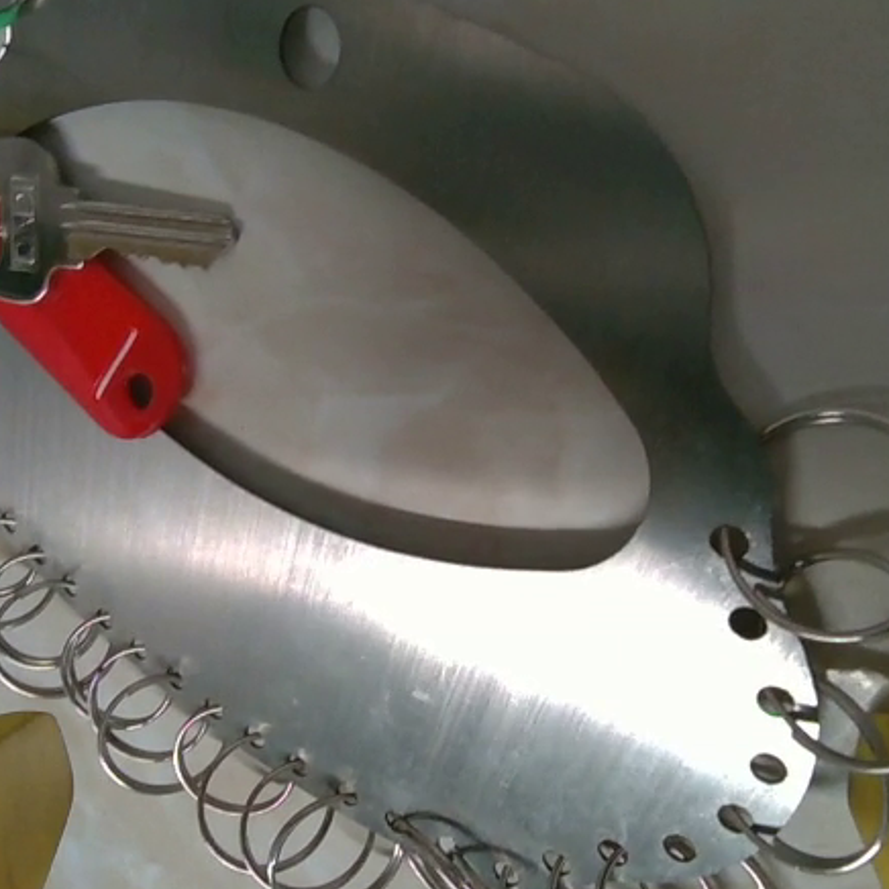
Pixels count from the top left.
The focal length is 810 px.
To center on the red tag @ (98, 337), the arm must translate left.
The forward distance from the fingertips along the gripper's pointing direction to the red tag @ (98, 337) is 0.048 metres.
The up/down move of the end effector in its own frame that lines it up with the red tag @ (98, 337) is 0.035 metres up.
